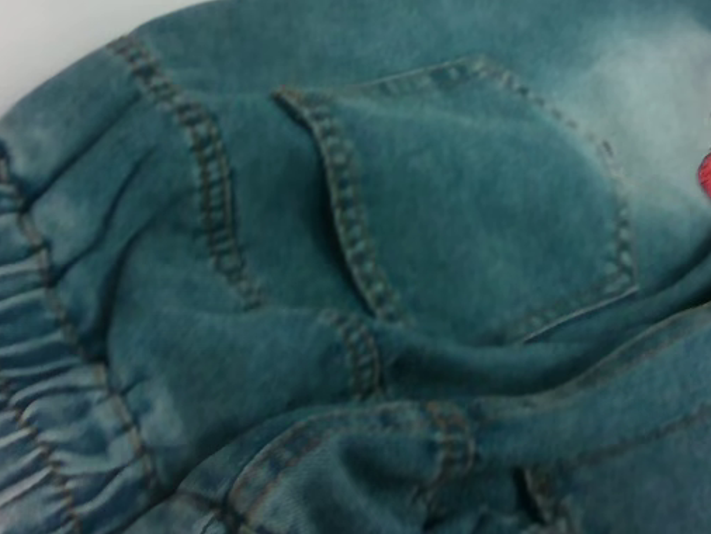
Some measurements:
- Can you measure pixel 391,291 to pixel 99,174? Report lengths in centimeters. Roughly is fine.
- Somewhere around 10 centimeters.
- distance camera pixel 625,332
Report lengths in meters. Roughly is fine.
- 0.30 meters.
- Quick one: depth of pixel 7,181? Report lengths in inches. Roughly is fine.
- Close to 9 inches.
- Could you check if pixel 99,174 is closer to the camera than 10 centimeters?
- No
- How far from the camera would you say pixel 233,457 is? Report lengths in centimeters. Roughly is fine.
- Depth: 22 centimeters.
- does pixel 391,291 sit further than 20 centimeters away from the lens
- Yes
